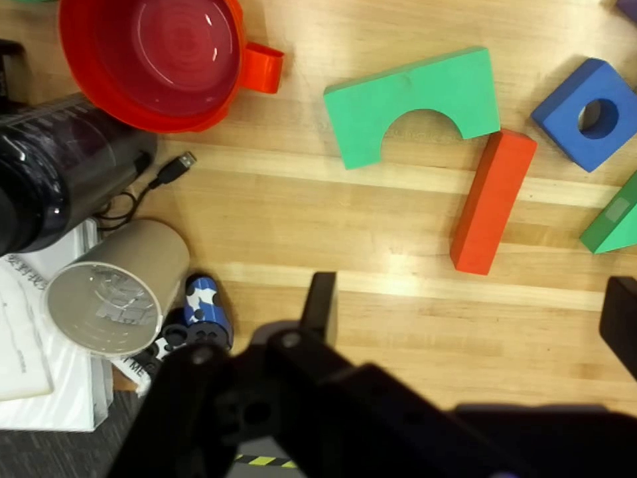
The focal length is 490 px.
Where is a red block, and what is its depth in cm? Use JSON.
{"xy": [493, 199], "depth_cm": 48.0}
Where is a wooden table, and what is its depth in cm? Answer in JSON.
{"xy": [277, 199], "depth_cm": 50.7}
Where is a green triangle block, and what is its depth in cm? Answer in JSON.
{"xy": [628, 213], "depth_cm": 49.7}
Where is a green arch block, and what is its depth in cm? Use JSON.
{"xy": [416, 99], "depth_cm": 43.6}
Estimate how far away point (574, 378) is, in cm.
62.9
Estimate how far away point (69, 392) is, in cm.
51.4
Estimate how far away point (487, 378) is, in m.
0.62
